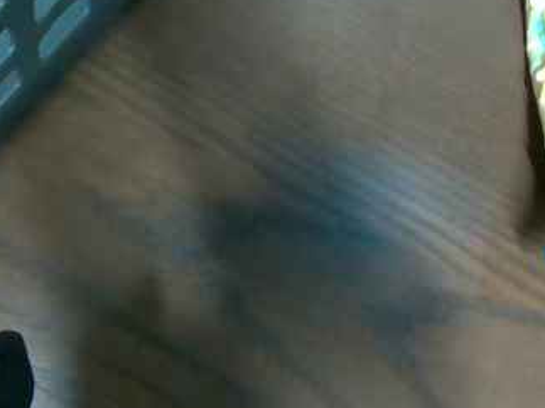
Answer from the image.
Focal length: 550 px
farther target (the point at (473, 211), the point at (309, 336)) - the point at (473, 211)
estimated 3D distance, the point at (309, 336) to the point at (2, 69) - 0.141 m
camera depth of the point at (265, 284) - 0.213 m
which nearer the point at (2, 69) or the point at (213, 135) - the point at (2, 69)
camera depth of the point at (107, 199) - 0.209 m
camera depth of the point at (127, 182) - 0.213 m
